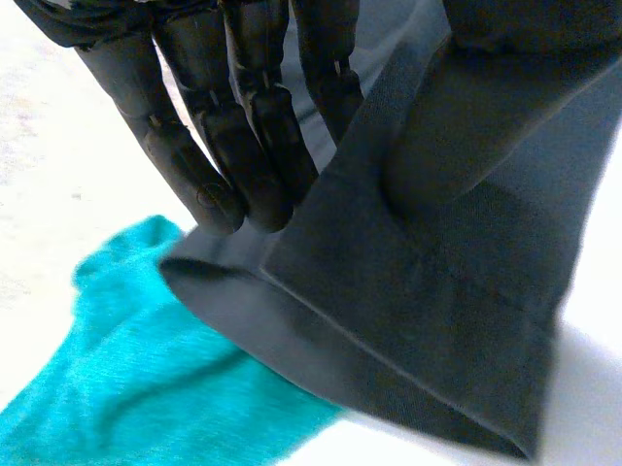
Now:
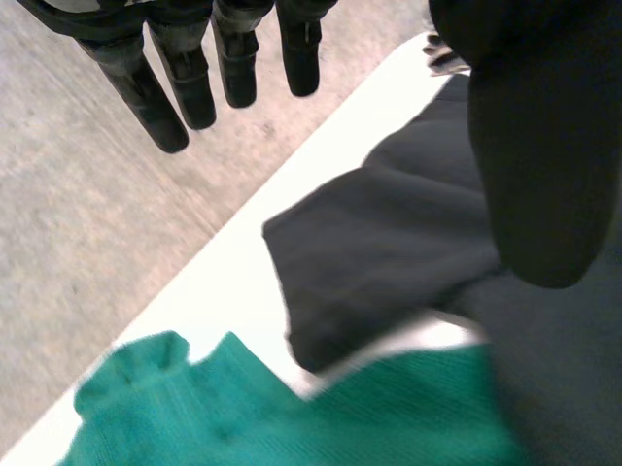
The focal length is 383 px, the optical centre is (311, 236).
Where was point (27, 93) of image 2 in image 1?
out of view
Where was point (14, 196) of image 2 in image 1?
out of view
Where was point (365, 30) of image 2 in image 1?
out of view
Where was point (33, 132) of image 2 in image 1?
out of view
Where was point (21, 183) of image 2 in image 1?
out of view
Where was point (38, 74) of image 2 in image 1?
out of view
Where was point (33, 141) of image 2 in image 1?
out of view
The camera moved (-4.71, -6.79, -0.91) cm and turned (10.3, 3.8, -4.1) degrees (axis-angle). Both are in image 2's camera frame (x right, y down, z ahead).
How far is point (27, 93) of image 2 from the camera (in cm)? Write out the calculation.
Match in image 1: out of view, so can't triangulate
Depth by eye ≈ 50.9 cm
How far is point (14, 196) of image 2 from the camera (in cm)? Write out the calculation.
Match in image 1: out of view, so can't triangulate
Depth by eye ≈ 51.2 cm
